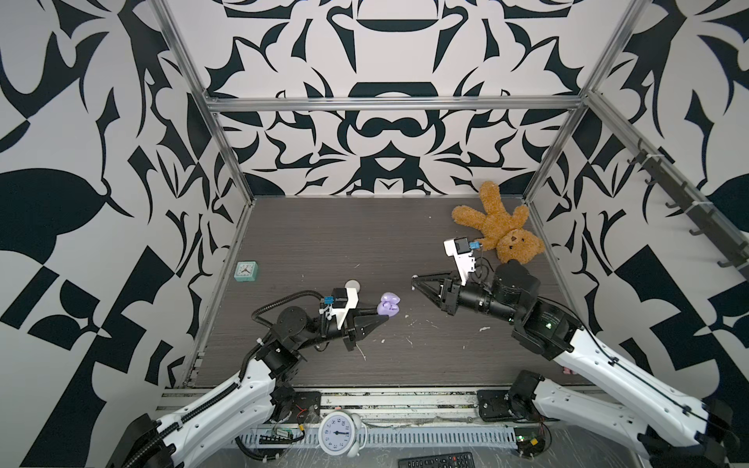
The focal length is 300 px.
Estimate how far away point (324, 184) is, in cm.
124.1
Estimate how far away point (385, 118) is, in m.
1.030
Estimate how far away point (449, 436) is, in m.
0.720
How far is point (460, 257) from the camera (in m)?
0.576
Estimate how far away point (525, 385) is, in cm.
66.9
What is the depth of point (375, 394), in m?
0.783
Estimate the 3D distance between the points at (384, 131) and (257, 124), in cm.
44.5
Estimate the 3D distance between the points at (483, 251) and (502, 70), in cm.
58.4
